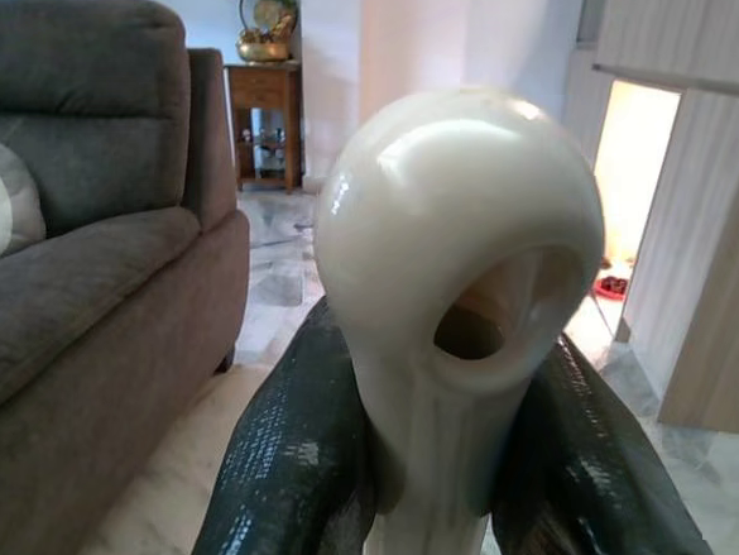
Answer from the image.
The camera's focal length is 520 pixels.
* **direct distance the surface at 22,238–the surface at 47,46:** 336 mm.
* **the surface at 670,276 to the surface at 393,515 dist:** 1400 mm.
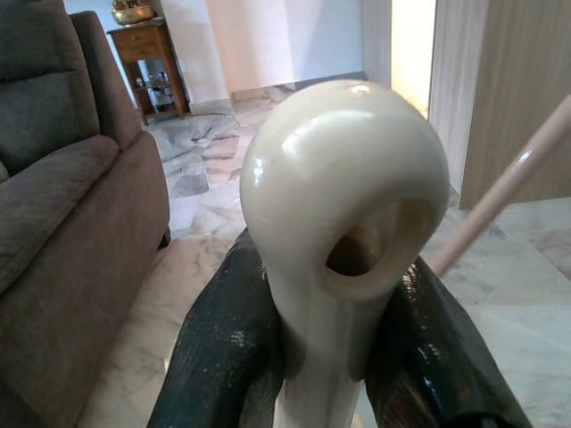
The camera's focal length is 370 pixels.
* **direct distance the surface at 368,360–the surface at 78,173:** 946 mm.
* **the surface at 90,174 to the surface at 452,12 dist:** 1241 mm.
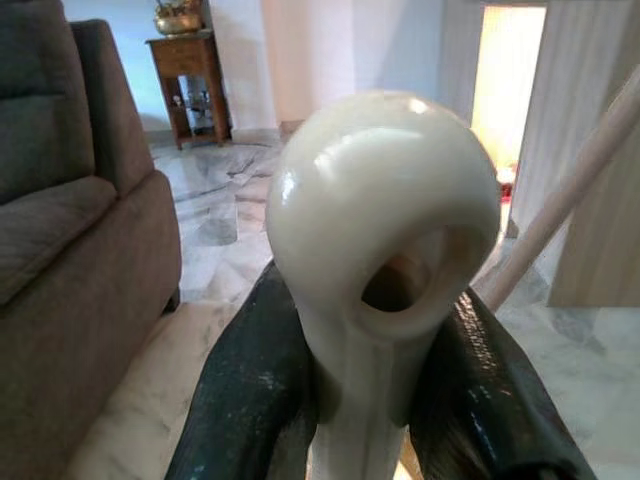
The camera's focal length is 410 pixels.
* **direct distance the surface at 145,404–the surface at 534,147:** 1296 mm.
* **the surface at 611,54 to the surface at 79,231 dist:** 1153 mm.
